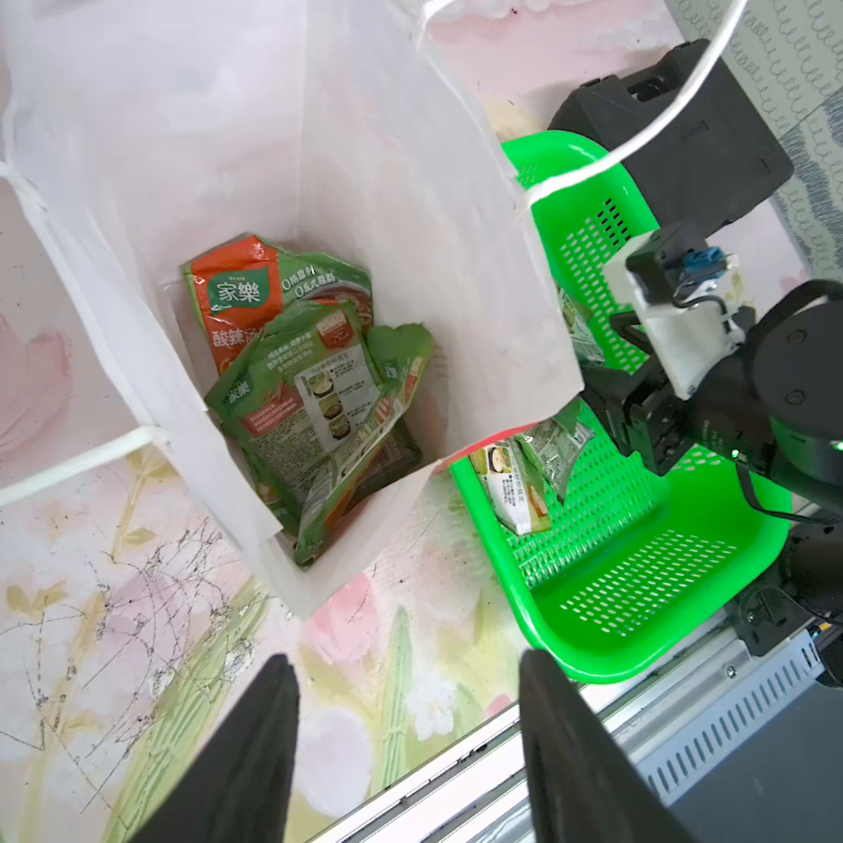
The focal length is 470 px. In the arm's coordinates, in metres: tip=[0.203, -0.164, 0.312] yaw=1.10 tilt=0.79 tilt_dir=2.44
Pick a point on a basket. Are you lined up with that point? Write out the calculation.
Basket: pixel (692, 584)
Going straight down, the gripper lands at: (323, 594)
Gap right in the image: about 0.275 m
Gap up in the image: about 0.007 m
Image right, in the arm's axes = (cos(yaw), sin(yaw)) = (cos(1.10), sin(1.10)) = (0.454, 0.891)
Image up, in the arm's axes = (-sin(yaw), cos(yaw)) = (-0.891, 0.454)
Move = gap right * image right + gap up * image up = 0.275 * (0.454, 0.891) + 0.007 * (-0.891, 0.454) = (0.119, 0.248) m
New position = tip + move = (0.203, -0.164) + (0.119, 0.248) = (0.322, 0.084) m
Length of the move = sqrt(0.119^2 + 0.248^2) = 0.275 m
Lined up (within 0.02 m)? 0.275 >= 0.02, so no
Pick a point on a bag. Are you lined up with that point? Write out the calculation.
Bag: pixel (384, 183)
Going straight down, the gripper lands at: (323, 594)
Gap right in the image: about 0.011 m
Gap up in the image: about 0.201 m
Image right, in the arm's axes = (cos(yaw), sin(yaw)) = (cos(1.10), sin(1.10)) = (0.454, 0.891)
Image up, in the arm's axes = (-sin(yaw), cos(yaw)) = (-0.891, 0.454)
Move = gap right * image right + gap up * image up = 0.011 * (0.454, 0.891) + 0.201 * (-0.891, 0.454) = (-0.174, 0.101) m
New position = tip + move = (0.203, -0.164) + (-0.174, 0.101) = (0.029, -0.063) m
Length of the move = sqrt((-0.174)^2 + 0.101^2) = 0.201 m
Lined up (within 0.02 m)? 0.201 >= 0.02, so no
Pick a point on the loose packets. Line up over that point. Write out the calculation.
Loose packets: pixel (517, 473)
Going straight down, the gripper lands at: (323, 594)
Gap right in the image: about 0.120 m
Gap up in the image: about 0.076 m
Image right, in the arm's axes = (cos(yaw), sin(yaw)) = (cos(1.10), sin(1.10)) = (0.454, 0.891)
Image up, in the arm's axes = (-sin(yaw), cos(yaw)) = (-0.891, 0.454)
Move = gap right * image right + gap up * image up = 0.120 * (0.454, 0.891) + 0.076 * (-0.891, 0.454) = (-0.013, 0.141) m
New position = tip + move = (0.203, -0.164) + (-0.013, 0.141) = (0.190, -0.023) m
Length of the move = sqrt((-0.013)^2 + 0.141^2) = 0.142 m
Already lined up (within 0.02 m)? 0.142 >= 0.02, so no
